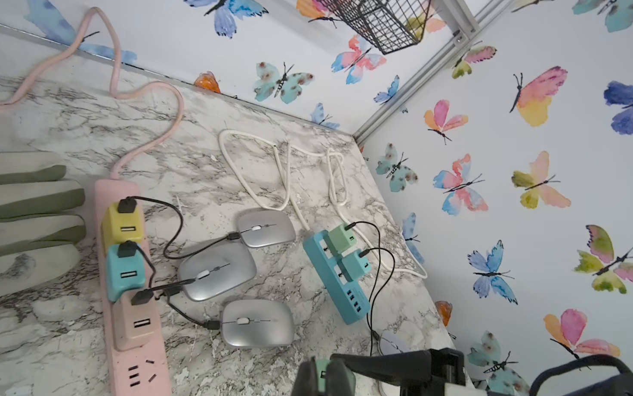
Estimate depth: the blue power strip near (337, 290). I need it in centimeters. 50 cm or so.
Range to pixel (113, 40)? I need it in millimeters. The depth is 431 mm.
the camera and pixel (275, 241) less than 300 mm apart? No
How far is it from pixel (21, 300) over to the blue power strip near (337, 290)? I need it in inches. Close to 16 in.
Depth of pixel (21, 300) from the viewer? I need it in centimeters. Depth: 25 cm.
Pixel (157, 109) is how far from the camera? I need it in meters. Its depth is about 0.46 m.
